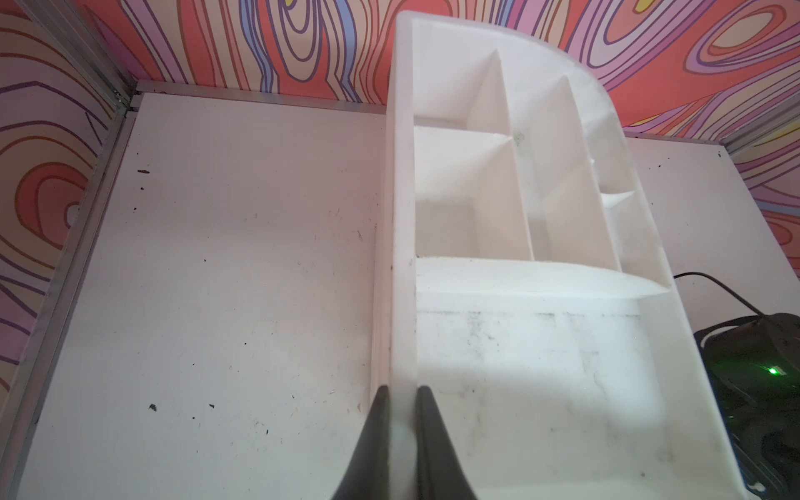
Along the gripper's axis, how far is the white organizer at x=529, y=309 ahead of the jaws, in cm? 7.4 cm.
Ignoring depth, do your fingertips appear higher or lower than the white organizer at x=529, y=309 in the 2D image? Lower.
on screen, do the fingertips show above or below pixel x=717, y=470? Above.
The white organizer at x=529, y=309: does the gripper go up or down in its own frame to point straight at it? Down.
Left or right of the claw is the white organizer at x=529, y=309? Right.
